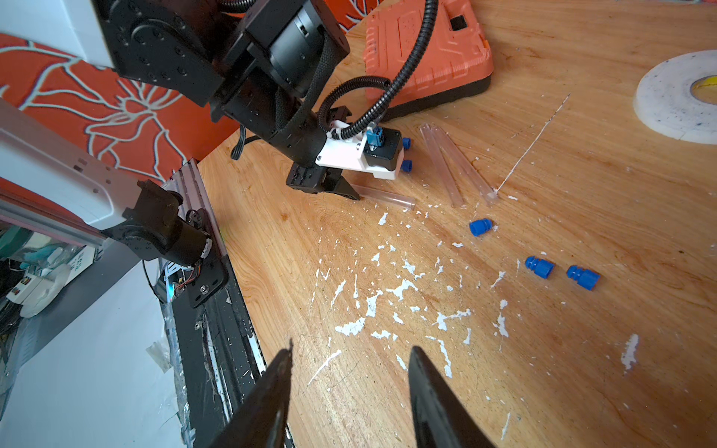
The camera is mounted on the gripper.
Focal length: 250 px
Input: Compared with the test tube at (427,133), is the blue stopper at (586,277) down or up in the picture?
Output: Down
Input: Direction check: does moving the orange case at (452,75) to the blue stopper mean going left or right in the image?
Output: Right
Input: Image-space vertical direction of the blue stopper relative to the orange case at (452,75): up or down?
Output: Down
